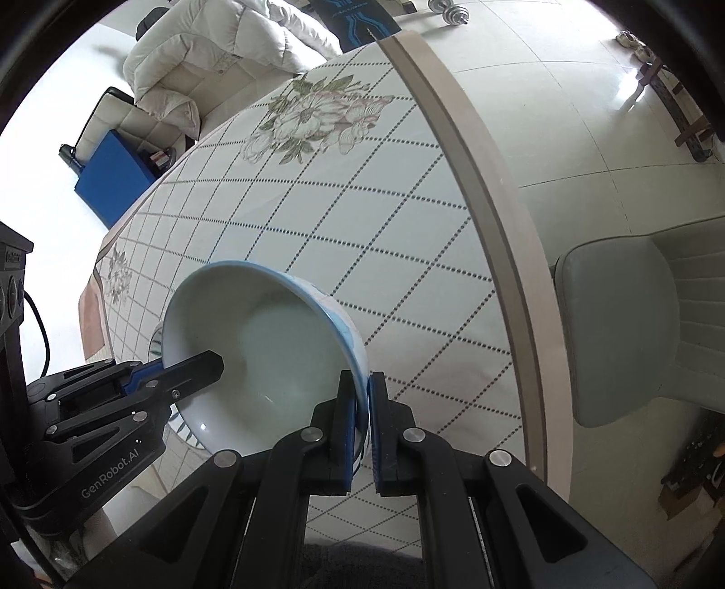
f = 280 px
**Could you estimate how far pixel x=499, y=289 is from the camera?
A) 11.7 cm
B) 21.9 cm
C) 41.1 cm**
B) 21.9 cm

**depth of pixel x=247, y=92
A) 140.7 cm
B) 64.1 cm**
B) 64.1 cm

**What distance separates pixel x=365, y=282 from the camera?
A) 25.8 cm
B) 53.4 cm**
A) 25.8 cm

**distance from camera to pixel x=147, y=449?
A) 7.9 cm
B) 12.4 cm
C) 5.1 cm
D) 19.3 cm**
A) 7.9 cm

**In this image, which is closer: pixel x=220, y=218 or pixel x=380, y=158?
A) pixel x=380, y=158
B) pixel x=220, y=218**
A) pixel x=380, y=158

**depth of pixel x=410, y=382
A) 25.2 cm
B) 49.3 cm
C) 96.7 cm**
A) 25.2 cm

**Pixel x=380, y=158 is how far from pixel x=147, y=449?
A) 58.4 cm
B) 28.2 cm
C) 121.0 cm**
B) 28.2 cm

